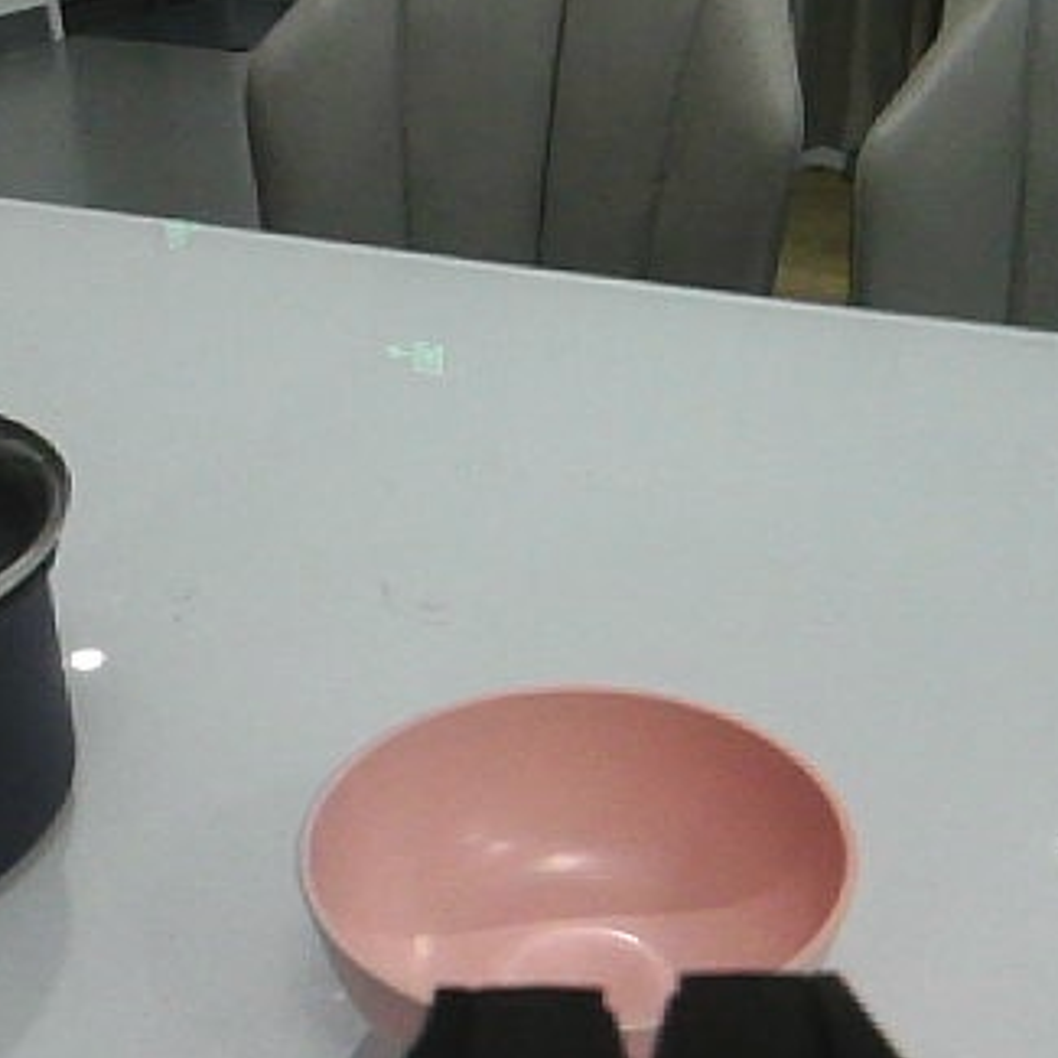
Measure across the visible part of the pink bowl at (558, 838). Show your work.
Actual size ≈ 13.2 cm
Edges: (301, 869), (854, 869)
Apparent size = 854 − 301 = 553 px
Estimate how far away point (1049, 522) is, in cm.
67.1
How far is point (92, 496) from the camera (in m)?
0.675
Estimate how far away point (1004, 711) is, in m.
0.546
